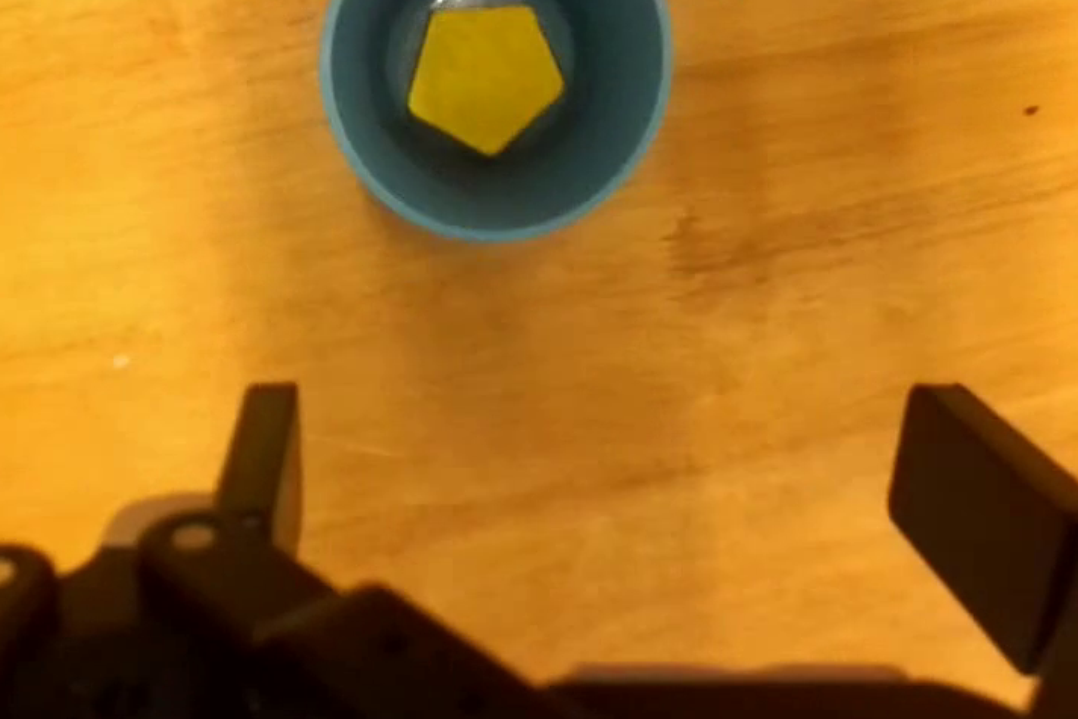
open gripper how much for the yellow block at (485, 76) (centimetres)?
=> 4.1 cm
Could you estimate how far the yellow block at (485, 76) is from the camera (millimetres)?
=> 319 mm
